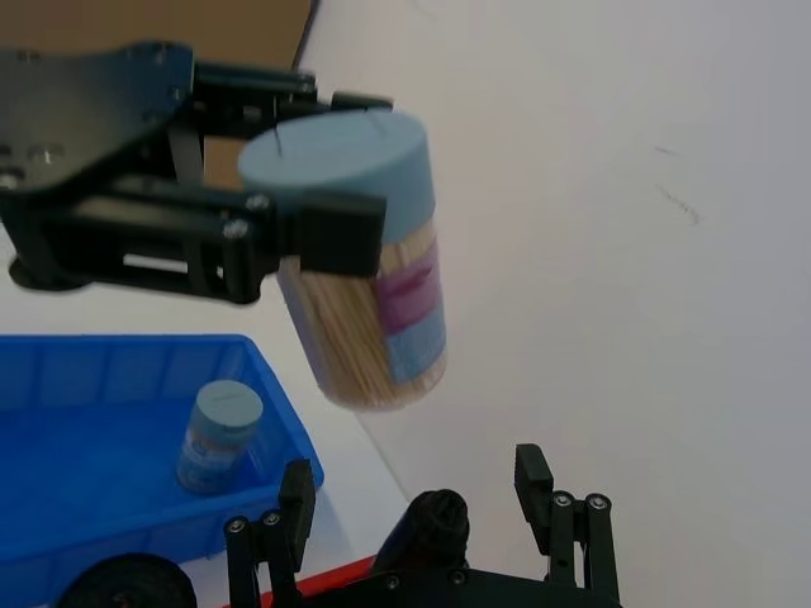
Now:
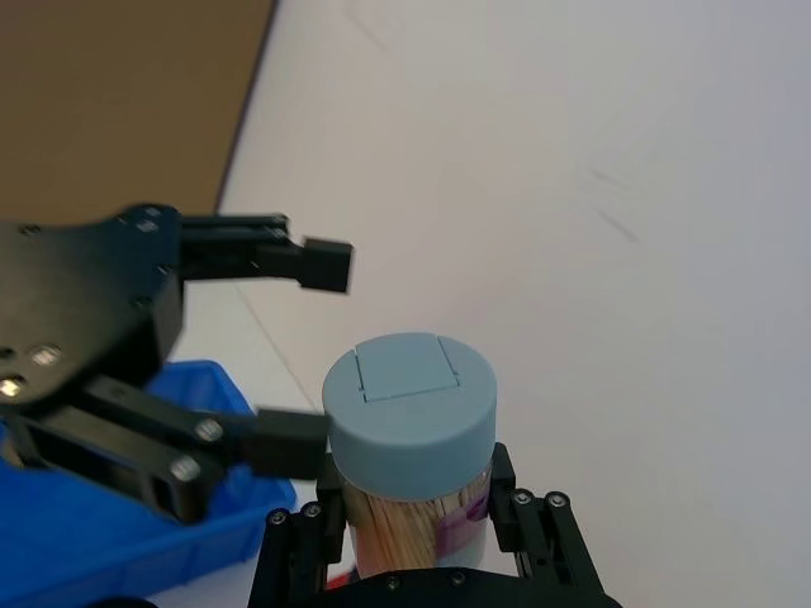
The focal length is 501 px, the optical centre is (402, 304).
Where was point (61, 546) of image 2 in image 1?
[89, 508]
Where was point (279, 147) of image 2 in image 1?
hidden
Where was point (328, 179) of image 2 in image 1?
hidden
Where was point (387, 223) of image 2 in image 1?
hidden
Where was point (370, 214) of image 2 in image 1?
hidden
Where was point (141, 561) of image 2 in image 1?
[165, 526]
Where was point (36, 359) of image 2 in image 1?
moved
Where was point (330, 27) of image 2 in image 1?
out of view
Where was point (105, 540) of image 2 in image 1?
[132, 506]
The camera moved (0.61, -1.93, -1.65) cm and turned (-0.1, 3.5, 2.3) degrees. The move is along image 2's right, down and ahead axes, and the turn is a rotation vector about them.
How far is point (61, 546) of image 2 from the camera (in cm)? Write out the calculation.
Match in image 1: (89, 508)
Lens distortion: small
With the camera's turn undone = (89, 508) rotated by (0.1, -3.5, -2.3) degrees = (54, 529)
Parallax in y = 529 − 546 = -17 px
Pixels from centre = 529 − 304 = 225 px
Depth = (focal length × move down − pixels from centre × move ahead) ÷ parallax = (501 × (-1.93) − 225 × (-1.65)) ÷ (-17) = (-966.93 − (-371.25)) ÷ (-17) = -595.68 ÷ (-17) = 35.0 cm
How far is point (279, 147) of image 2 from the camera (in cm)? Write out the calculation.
Match in image 1: hidden, so can't triangulate
Estimated depth ≈ 66.6 cm
